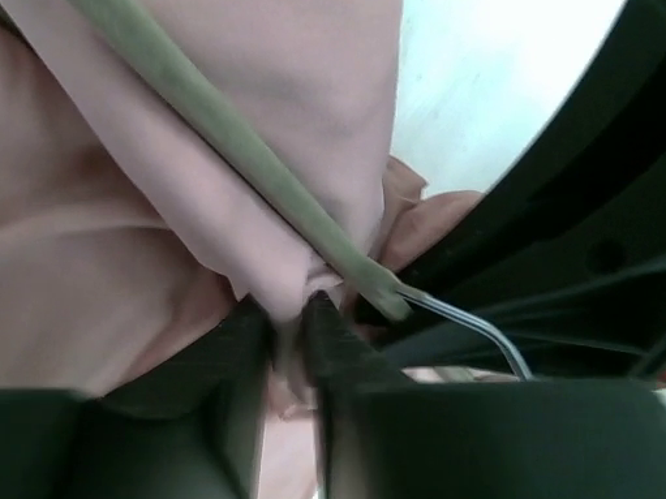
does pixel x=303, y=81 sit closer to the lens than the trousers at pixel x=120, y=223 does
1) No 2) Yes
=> 2
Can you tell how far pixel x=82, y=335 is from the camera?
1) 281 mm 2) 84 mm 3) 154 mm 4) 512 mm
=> 3
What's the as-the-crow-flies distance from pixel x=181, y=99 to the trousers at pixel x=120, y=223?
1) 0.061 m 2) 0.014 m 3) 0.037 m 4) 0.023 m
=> 1
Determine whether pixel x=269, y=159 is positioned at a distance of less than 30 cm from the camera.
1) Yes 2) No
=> 1
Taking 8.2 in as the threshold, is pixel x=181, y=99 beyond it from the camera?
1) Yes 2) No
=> 2
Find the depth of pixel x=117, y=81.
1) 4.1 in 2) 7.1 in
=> 1
